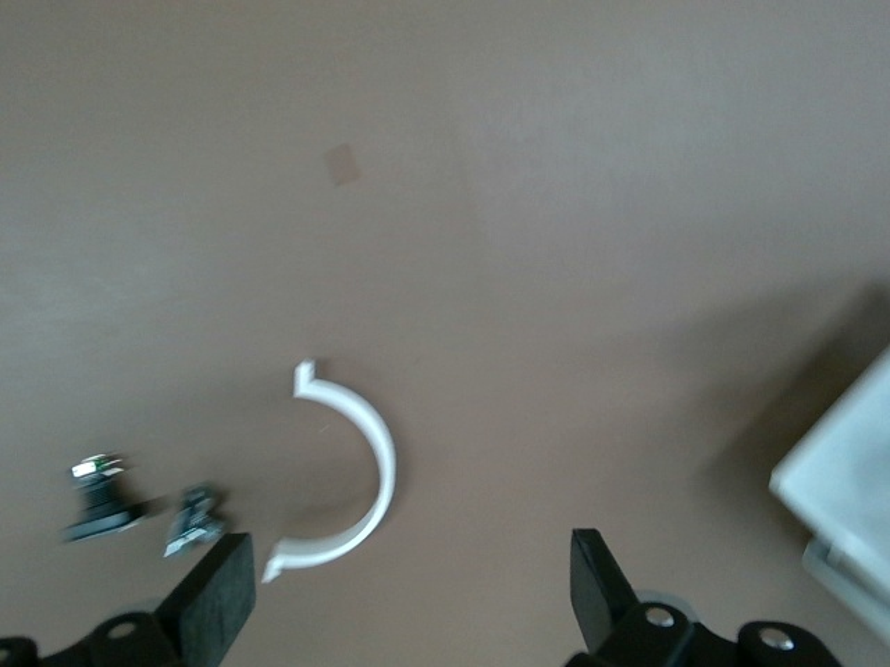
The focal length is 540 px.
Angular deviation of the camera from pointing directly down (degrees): 8
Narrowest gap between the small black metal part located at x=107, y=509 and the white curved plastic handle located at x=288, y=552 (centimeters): 11.1
